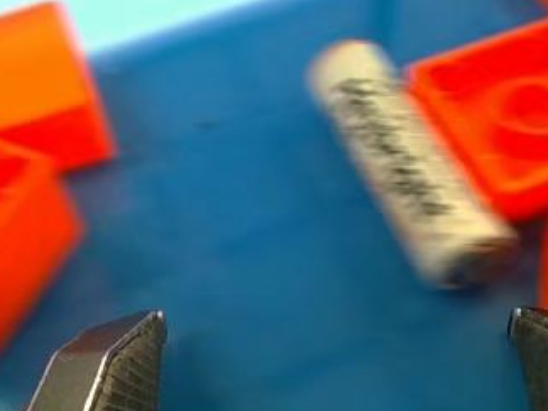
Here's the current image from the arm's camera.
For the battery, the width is 0.014 metres.
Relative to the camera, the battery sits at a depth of 0.111 metres.
